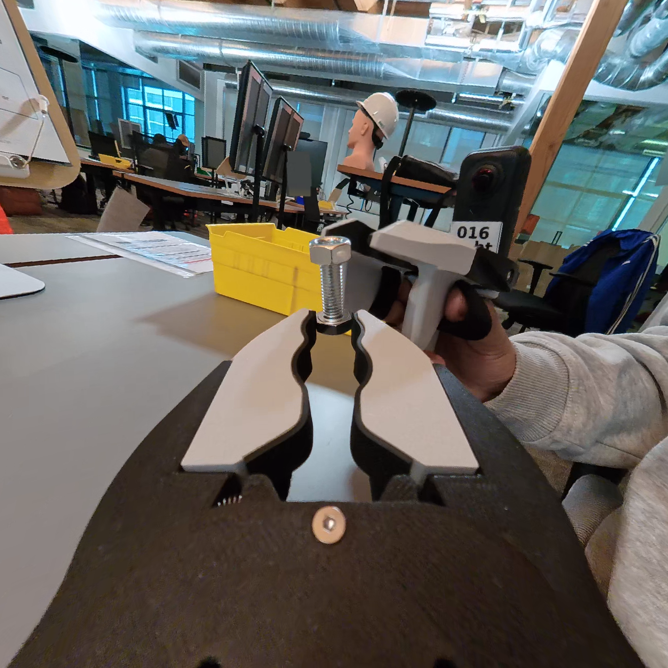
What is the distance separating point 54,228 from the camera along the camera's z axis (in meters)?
3.00

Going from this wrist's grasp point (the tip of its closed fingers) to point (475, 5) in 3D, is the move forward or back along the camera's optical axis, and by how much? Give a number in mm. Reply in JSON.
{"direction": "forward", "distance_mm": 2971}

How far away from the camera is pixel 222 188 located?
357.3cm

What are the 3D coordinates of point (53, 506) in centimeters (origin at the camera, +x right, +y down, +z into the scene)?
(-14.9, 9.1, 14.9)

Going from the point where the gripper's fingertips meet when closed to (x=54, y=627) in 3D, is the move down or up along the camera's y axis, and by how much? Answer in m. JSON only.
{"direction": "down", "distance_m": 0.054}

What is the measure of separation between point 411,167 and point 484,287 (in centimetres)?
166.7

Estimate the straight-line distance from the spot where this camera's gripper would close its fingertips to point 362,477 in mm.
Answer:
132

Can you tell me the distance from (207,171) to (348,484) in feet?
16.21

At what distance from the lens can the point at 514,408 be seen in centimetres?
23.4

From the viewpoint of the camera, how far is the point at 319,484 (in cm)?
19.4

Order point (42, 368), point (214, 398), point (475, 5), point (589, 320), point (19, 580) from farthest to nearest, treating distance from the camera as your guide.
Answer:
point (475, 5)
point (589, 320)
point (42, 368)
point (19, 580)
point (214, 398)

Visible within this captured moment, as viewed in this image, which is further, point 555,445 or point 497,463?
point 555,445

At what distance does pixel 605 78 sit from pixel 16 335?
14.809 ft

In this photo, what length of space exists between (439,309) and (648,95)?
4742 millimetres

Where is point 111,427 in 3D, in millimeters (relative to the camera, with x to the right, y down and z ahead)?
(-157, 66, 198)

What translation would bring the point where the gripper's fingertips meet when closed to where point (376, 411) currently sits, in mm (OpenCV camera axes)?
(13, 31, -68)

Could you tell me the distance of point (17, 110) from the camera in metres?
0.29

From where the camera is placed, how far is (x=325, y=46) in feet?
13.21

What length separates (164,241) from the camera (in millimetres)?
671

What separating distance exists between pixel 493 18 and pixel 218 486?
16.001ft

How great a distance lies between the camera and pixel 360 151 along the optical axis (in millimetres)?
1586

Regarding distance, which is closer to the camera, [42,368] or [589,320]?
[42,368]

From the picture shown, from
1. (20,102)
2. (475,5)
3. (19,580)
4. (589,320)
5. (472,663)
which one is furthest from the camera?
(475,5)

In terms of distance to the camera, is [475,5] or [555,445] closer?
[555,445]

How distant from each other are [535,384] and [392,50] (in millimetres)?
5195

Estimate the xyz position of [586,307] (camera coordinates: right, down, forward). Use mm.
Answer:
(1568, -166, 1743)

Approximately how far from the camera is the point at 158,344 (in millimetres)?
299
